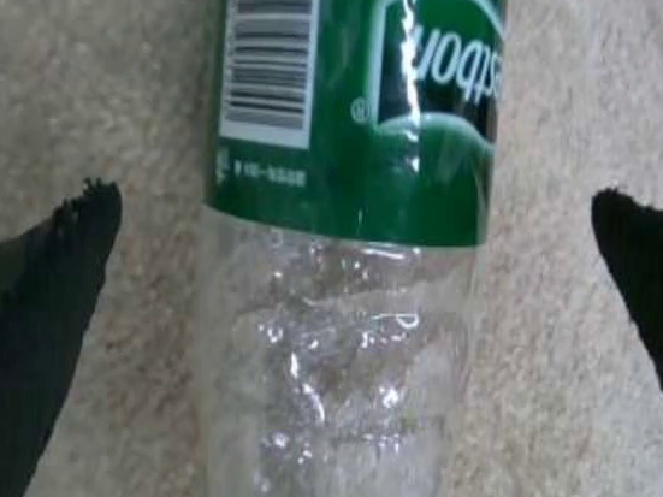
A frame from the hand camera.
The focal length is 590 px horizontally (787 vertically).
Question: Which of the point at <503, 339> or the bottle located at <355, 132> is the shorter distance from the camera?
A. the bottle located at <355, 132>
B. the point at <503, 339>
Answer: A

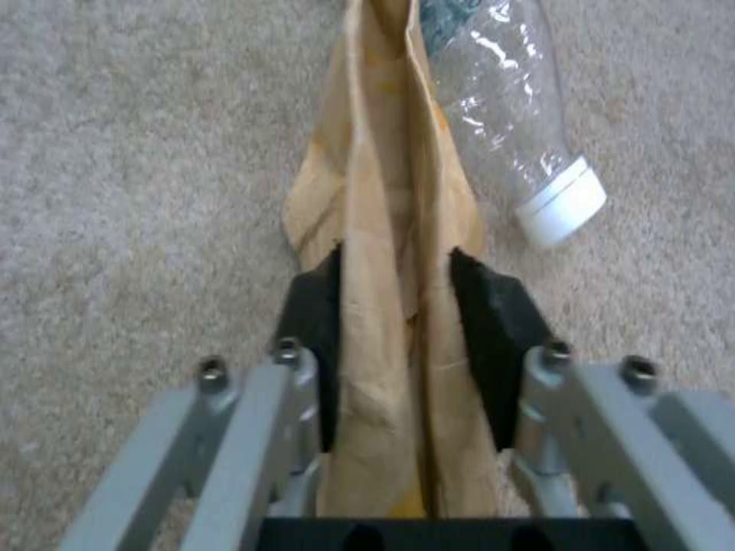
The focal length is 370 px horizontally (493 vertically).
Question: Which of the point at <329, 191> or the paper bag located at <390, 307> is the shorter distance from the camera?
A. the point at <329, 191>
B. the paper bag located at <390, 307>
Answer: B

